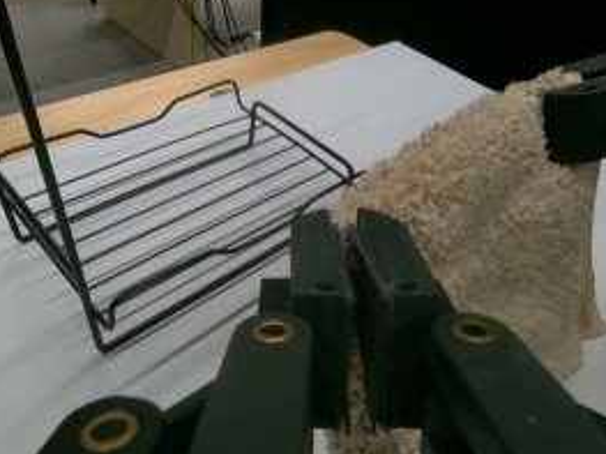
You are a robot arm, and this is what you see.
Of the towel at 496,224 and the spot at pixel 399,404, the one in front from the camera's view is the spot at pixel 399,404.
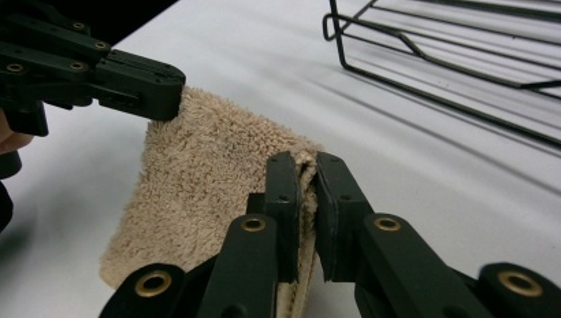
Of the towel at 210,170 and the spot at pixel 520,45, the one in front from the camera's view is the towel at 210,170.
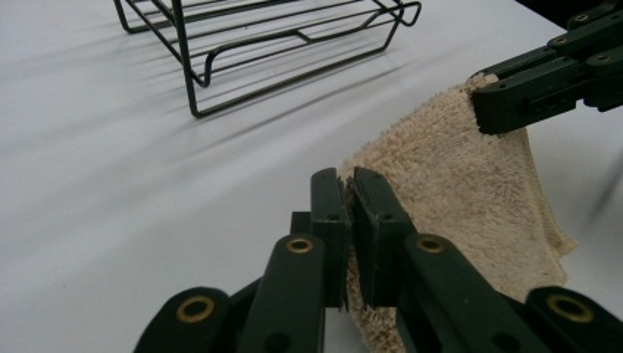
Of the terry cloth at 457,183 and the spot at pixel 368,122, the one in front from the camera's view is the terry cloth at 457,183.
